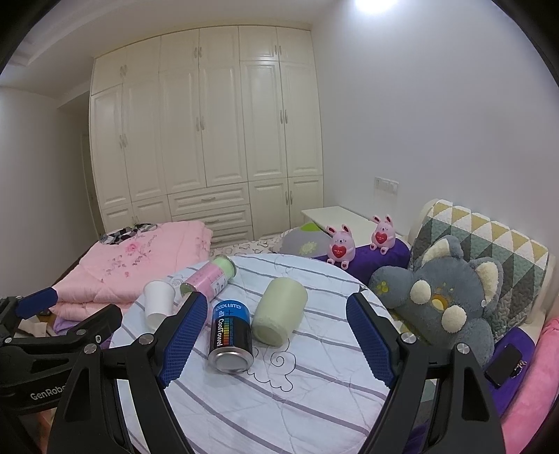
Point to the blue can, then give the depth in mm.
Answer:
(231, 334), 275 mm

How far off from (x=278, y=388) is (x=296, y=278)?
28.2cm

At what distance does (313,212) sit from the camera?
5.900 feet

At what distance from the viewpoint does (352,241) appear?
2.571 ft

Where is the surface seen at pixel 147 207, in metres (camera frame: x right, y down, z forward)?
(-1.215, -0.305, 1.785)

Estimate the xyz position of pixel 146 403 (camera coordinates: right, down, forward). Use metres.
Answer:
(-0.039, 0.049, 0.041)

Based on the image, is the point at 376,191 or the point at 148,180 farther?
the point at 148,180

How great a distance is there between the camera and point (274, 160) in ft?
6.480

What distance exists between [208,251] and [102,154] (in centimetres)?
154.0

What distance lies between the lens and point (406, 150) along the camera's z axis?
1026mm

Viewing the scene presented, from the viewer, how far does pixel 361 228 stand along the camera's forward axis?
1415 mm

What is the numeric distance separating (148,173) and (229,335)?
194.7 centimetres

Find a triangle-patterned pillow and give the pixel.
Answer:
[489,238]

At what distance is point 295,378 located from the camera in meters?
0.257

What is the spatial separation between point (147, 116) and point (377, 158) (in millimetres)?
1971

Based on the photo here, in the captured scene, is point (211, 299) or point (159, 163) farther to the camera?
point (159, 163)

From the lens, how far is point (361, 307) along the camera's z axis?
0.095 meters

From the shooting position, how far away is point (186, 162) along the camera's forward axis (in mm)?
1761

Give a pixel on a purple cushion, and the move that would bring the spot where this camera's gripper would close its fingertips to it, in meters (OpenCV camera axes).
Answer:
[377, 255], offset (0.431, 0.031, 0.710)

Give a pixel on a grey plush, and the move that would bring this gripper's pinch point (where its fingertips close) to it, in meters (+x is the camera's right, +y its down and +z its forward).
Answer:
[444,297], offset (0.571, 0.159, 0.417)

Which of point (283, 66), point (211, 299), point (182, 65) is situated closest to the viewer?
point (211, 299)
